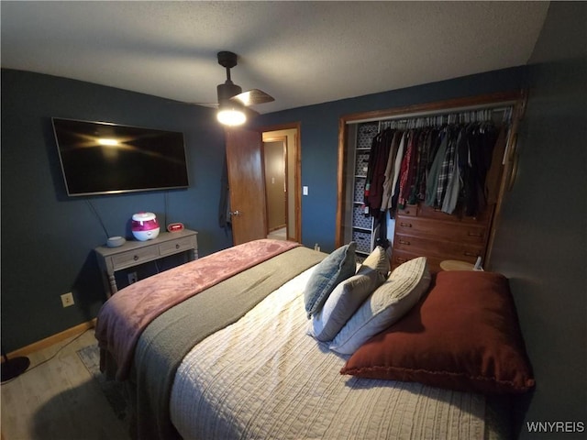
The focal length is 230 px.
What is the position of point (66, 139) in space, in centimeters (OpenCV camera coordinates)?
(-186, -66, 187)

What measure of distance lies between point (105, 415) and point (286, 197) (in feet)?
12.1

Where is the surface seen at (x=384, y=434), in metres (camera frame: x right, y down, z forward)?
(0.25, 0.59, 0.63)

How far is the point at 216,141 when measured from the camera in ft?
9.93

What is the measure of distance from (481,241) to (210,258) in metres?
2.44

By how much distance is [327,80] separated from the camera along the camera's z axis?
2.00m

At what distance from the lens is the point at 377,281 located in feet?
3.50

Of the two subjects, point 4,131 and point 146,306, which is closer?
point 146,306

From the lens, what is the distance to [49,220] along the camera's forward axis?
6.19 ft

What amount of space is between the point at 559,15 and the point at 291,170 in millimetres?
3823

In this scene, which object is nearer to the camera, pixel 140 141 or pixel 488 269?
pixel 488 269

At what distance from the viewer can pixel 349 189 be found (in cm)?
299

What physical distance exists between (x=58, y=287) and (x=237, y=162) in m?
2.13

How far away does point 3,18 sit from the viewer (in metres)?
1.12

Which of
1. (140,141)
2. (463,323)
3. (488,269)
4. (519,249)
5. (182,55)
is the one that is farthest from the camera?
(140,141)

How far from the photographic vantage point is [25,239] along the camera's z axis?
5.83 feet

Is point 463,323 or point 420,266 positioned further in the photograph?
point 420,266

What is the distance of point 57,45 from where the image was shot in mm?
1385

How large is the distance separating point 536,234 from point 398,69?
1.60 m

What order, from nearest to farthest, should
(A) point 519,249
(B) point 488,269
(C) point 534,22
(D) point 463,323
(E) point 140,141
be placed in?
(D) point 463,323 → (A) point 519,249 → (C) point 534,22 → (B) point 488,269 → (E) point 140,141

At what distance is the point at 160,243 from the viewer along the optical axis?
89.3 inches

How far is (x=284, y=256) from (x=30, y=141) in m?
2.17

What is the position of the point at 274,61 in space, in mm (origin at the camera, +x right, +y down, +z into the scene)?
(-137, -1154, 1660)
